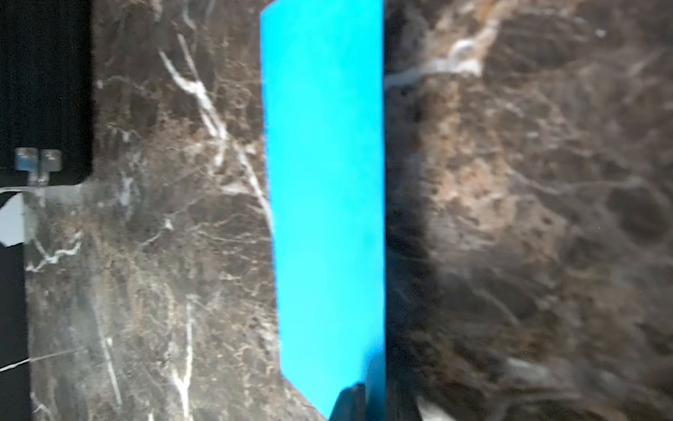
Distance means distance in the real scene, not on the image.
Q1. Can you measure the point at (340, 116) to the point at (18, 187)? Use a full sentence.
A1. The distance from the point at (340, 116) to the point at (18, 187) is 0.286 m.

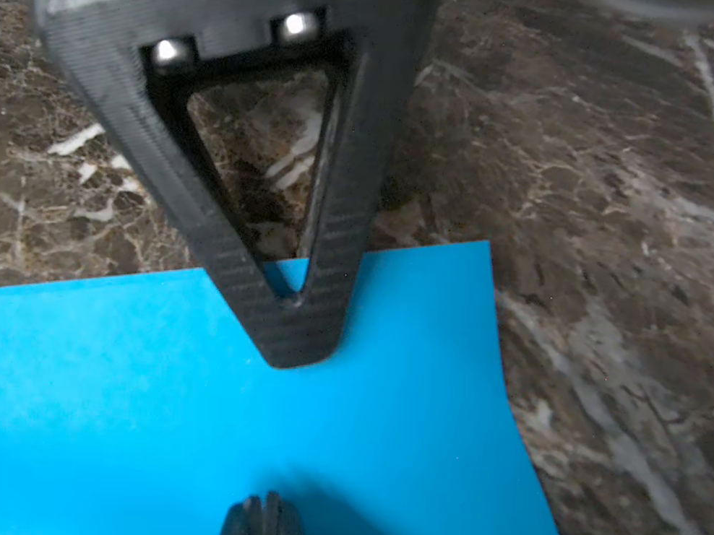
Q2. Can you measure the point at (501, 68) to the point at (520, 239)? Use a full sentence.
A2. The distance from the point at (501, 68) to the point at (520, 239) is 0.064 m.

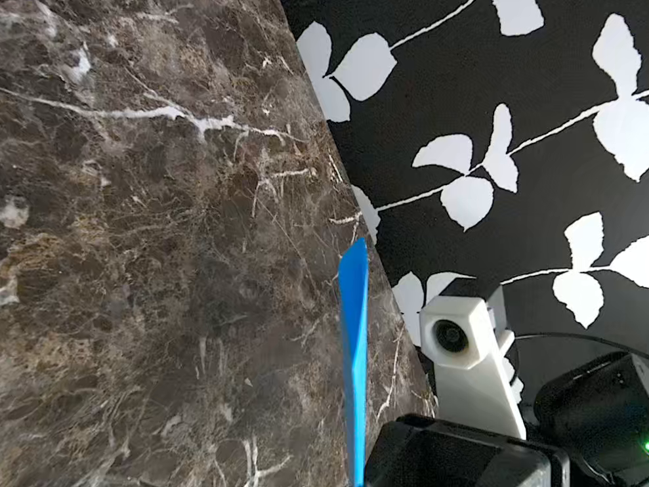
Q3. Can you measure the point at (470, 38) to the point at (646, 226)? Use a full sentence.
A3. The distance from the point at (470, 38) to the point at (646, 226) is 0.351 m.

